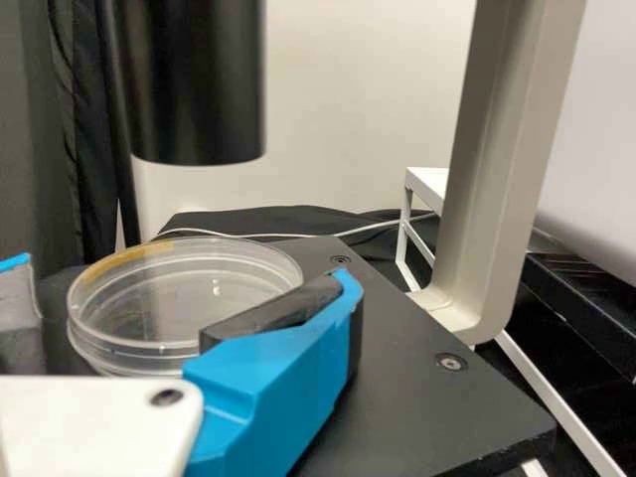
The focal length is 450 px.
### What's the distance to the surface at 225,229 from the camera position? Round it.
About 82cm.

### how far away is the surface at 84,174 from the camera in this shot
Round it.
About 78cm.

### Depth of the surface at 226,86 from the viewer? Round it.
About 13cm.

### Please give distance of the surface at 224,229 from the surface at 226,86. Round it.
About 71cm.

### How far would I have to move to get from the surface at 225,229 to the surface at 241,226 in a straight line? Round it.
About 3cm.

### I'm wondering how far the surface at 84,174 is from the surface at 466,305. Round it.
About 75cm.

